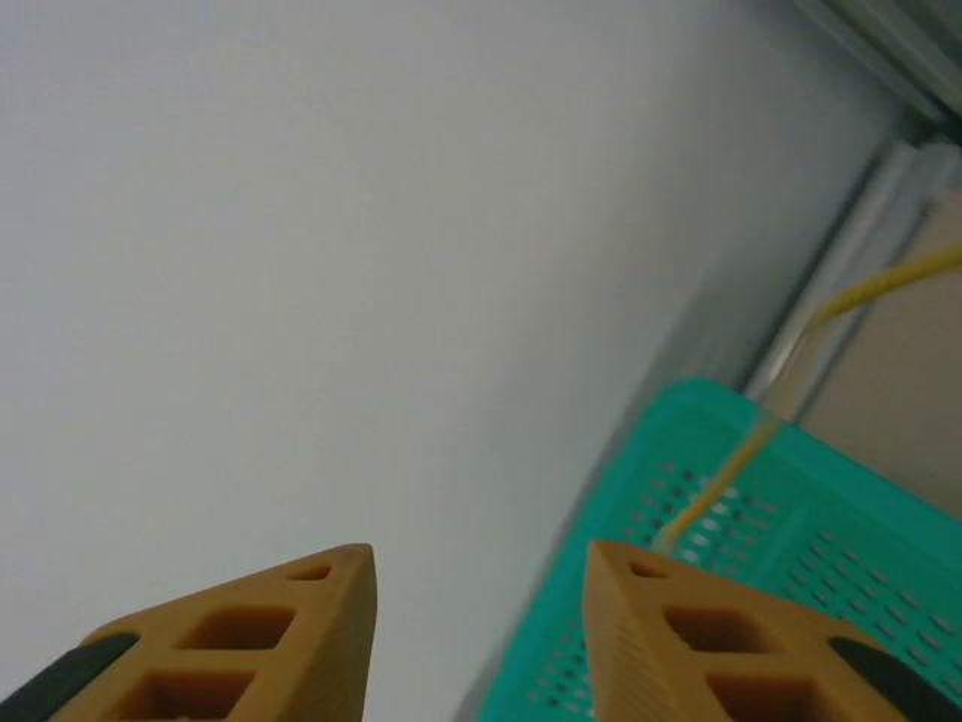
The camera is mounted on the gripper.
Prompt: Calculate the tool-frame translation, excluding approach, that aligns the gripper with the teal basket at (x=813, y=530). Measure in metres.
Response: 0.177 to the right, 0.151 down

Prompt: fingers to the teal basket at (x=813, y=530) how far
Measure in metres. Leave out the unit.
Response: 0.290

